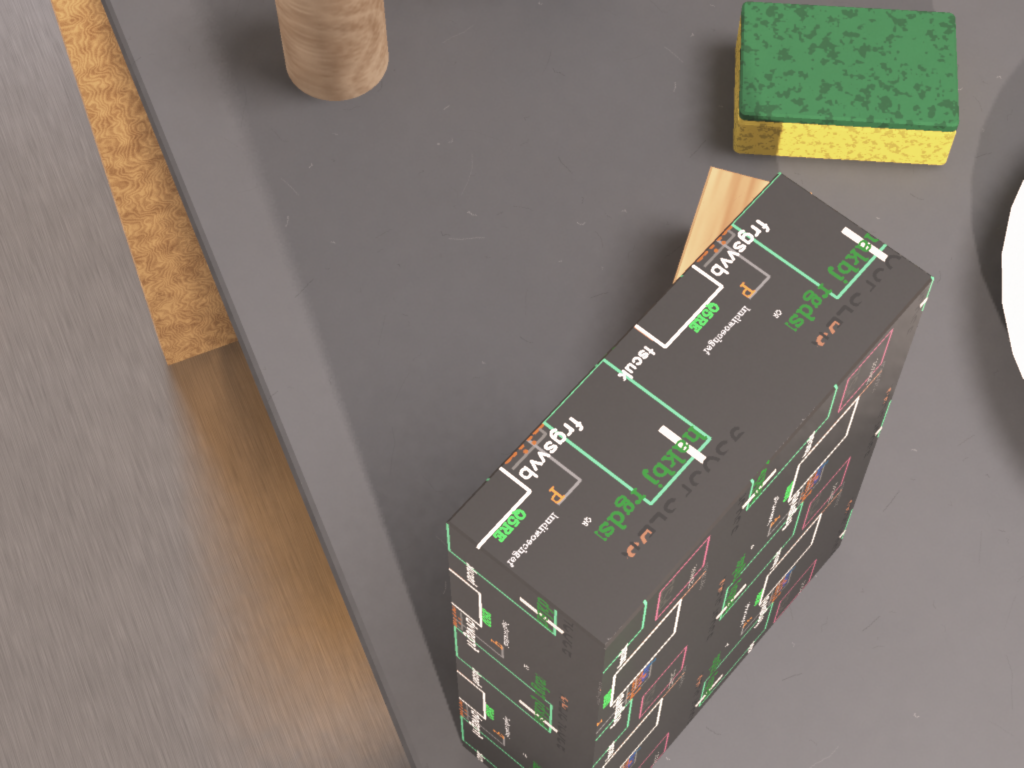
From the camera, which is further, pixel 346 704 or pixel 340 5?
pixel 346 704

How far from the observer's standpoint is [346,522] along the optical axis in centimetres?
81.0

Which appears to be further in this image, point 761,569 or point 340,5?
point 340,5

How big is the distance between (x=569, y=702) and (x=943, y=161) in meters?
0.360

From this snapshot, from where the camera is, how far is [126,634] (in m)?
1.597

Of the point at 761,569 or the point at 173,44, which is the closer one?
the point at 761,569

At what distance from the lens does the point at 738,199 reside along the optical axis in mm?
821

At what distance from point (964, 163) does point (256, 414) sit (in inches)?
35.51

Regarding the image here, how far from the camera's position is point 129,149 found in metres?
1.439

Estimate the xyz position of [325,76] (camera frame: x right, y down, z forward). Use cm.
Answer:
(-8.0, -13.2, 88.7)

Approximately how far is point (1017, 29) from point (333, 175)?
312mm

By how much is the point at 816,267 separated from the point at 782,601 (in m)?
0.190

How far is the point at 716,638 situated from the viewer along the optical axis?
70.4 cm

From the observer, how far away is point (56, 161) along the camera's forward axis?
180.0cm

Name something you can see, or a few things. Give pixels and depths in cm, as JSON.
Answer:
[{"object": "sponge", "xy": [845, 83], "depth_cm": 86.8}]

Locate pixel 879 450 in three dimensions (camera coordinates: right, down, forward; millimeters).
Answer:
(147, 27, 824)

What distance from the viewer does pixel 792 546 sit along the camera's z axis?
0.714 metres

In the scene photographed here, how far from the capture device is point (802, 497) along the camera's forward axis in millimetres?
671
